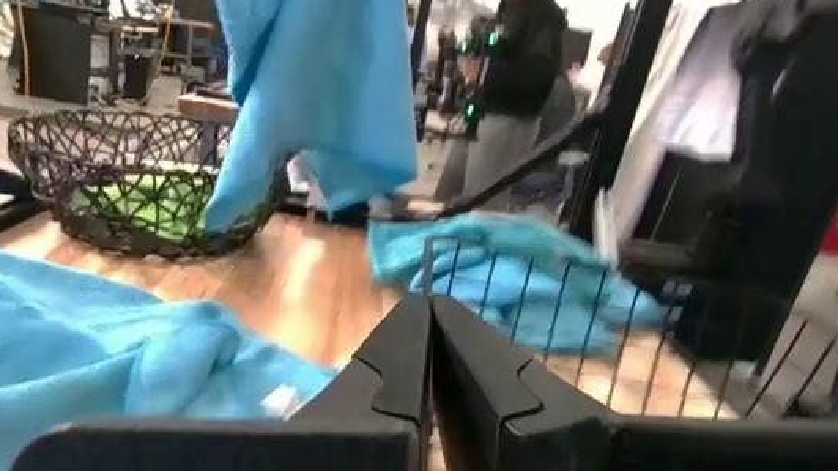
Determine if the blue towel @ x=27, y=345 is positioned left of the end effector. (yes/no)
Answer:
yes
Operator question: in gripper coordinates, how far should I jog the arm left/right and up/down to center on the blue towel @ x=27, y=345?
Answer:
21.8 centimeters to the left and 10.7 centimeters down
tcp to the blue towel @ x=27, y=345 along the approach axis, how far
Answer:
~15.5 centimeters
